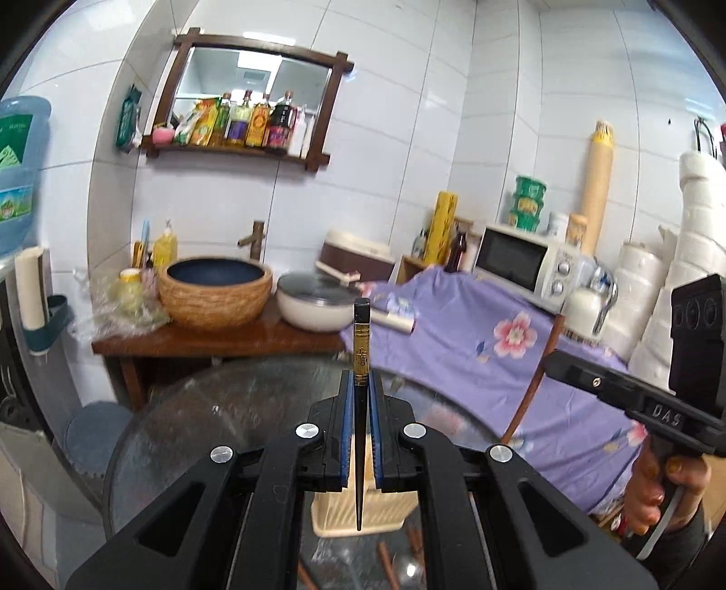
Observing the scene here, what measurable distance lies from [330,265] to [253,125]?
2.018 ft

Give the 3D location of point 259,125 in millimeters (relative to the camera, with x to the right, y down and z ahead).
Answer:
(-370, -644, 799)

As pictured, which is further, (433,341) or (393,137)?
(393,137)

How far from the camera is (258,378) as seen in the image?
0.599 m

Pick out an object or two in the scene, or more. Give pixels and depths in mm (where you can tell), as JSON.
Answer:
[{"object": "black chopstick", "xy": [361, 345]}, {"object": "cream holder", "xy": [338, 512], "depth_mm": 261}]

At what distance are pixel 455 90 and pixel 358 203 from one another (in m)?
0.908

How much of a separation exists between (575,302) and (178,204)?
1.409 m

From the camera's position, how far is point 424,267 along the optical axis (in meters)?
1.271

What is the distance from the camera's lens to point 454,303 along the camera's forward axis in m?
1.051

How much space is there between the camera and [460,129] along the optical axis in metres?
1.241

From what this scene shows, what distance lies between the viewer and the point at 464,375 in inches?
32.01

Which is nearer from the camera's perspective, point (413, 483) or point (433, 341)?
point (413, 483)

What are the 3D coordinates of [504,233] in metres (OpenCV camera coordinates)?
(0.567, -0.289, 0.986)

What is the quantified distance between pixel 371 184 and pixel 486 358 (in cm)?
87.5

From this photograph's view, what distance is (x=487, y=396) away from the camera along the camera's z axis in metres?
0.748

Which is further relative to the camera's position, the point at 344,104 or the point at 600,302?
the point at 344,104

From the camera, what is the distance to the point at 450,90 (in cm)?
112.5

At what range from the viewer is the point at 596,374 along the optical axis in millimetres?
118
